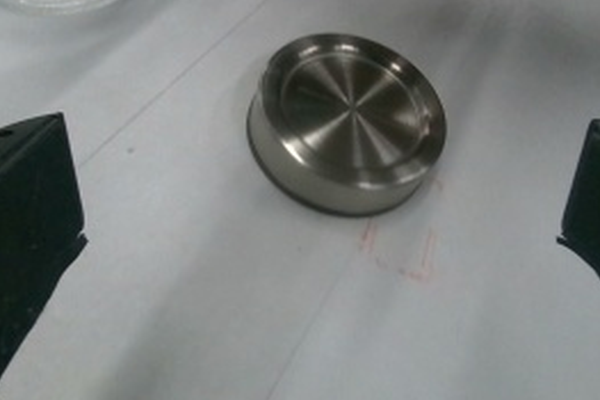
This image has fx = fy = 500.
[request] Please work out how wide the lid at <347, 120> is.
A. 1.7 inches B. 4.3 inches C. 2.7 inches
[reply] C
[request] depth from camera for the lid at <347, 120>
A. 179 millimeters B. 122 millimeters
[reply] A
